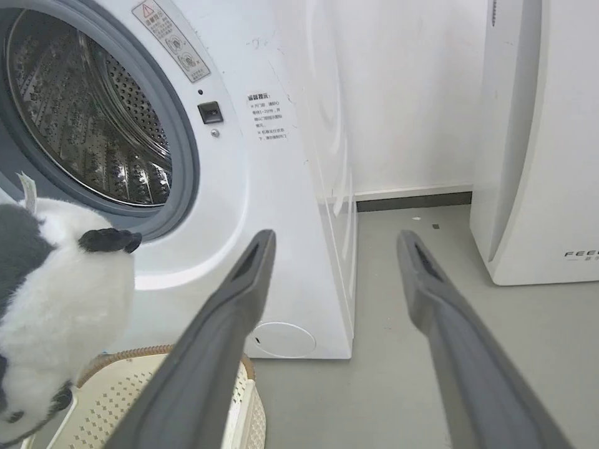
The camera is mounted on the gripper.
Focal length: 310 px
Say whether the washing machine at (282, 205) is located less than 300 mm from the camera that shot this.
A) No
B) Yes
A
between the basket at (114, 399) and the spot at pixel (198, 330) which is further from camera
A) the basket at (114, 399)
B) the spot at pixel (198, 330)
A
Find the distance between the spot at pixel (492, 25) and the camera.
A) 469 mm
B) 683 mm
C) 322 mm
A
